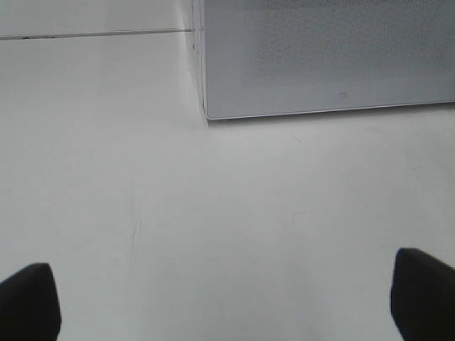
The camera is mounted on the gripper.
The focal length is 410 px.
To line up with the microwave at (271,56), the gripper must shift right.
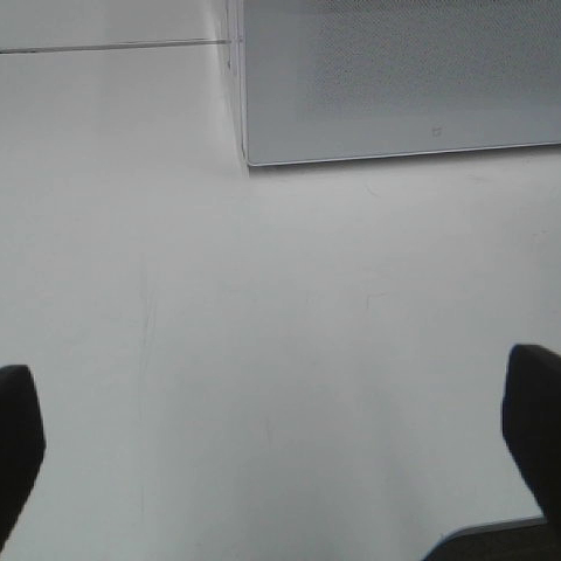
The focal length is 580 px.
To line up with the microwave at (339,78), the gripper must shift right.
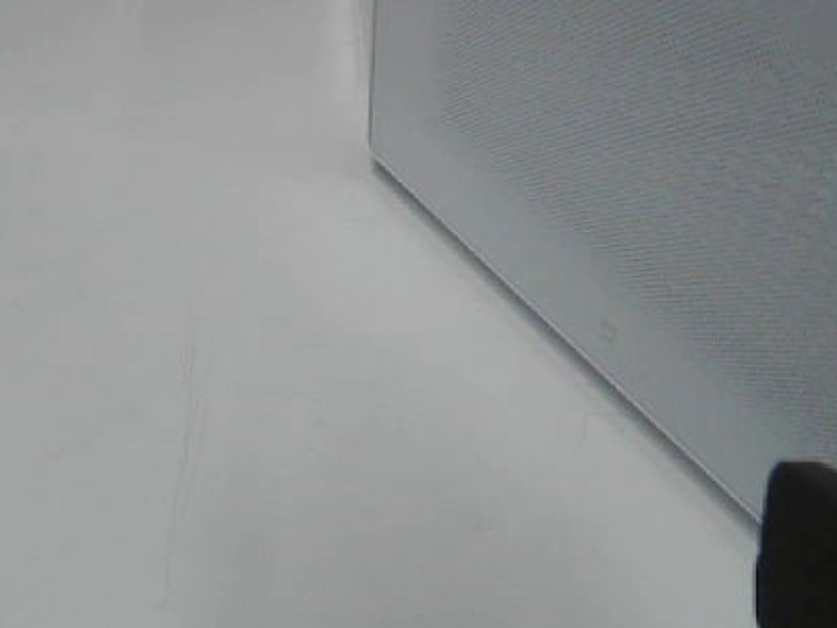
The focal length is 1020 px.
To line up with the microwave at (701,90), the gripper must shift right.
